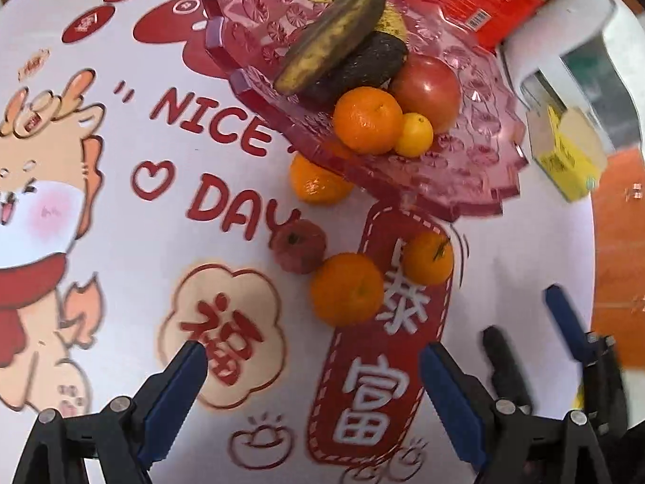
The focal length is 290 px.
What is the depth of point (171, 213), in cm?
16.6
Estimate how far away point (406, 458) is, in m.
0.204
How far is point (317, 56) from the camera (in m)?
0.125
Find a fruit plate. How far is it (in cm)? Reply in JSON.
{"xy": [481, 166], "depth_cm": 19.2}
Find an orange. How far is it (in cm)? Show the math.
Pixel: (347, 290)
Edge pixels: (310, 295), (383, 281)
Size in the image = √((383 − 310)² + (295 − 281)²) = 74 px
Physical size ≈ 4.4 cm
Depth = focal length × physical size ÷ size in the image = 290 × 4.4 ÷ 74 = 17.2 cm
